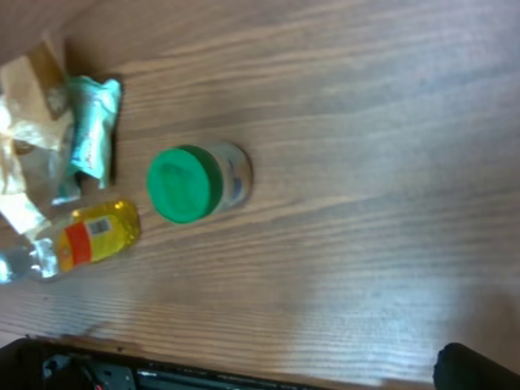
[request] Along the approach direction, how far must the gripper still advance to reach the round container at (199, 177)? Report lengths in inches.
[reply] 9.2
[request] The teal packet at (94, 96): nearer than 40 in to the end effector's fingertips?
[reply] Yes.
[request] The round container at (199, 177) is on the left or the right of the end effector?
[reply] left
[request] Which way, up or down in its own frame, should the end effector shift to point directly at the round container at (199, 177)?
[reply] down
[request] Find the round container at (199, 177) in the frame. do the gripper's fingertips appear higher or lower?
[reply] Lower.
